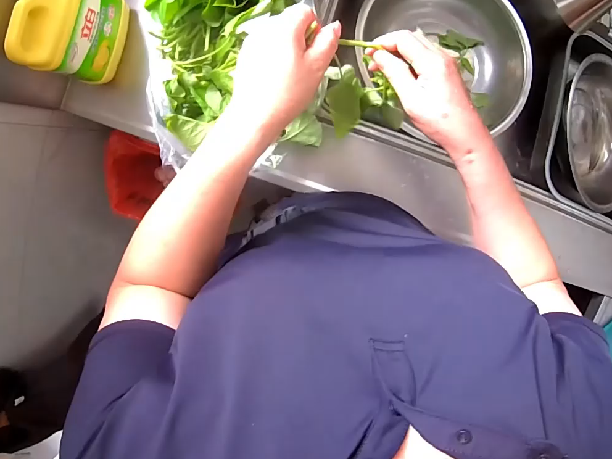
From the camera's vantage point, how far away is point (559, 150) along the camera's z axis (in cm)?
55.3

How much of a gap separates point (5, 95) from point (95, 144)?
200 mm

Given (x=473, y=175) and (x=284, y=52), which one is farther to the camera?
(x=473, y=175)

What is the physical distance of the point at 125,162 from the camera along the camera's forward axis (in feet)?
2.13

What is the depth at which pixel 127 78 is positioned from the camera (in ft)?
1.79

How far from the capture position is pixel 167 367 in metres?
0.22

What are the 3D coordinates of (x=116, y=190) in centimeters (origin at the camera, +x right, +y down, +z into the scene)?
(-37.7, -6.9, 68.7)

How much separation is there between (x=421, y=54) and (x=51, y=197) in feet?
2.11

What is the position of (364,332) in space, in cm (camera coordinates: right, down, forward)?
(3.7, 6.4, 22.9)

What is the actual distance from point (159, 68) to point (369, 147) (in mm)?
310

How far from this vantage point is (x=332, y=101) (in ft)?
1.19

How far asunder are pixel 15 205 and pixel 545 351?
2.589 ft

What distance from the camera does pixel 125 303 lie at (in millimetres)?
296

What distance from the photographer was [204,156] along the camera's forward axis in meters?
0.29

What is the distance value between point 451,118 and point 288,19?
0.531 ft

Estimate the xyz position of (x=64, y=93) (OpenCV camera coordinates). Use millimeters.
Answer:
(-406, -219, 515)

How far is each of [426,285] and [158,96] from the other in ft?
1.18

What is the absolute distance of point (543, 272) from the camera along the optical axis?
1.126 feet

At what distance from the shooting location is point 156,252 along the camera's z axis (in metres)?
0.31
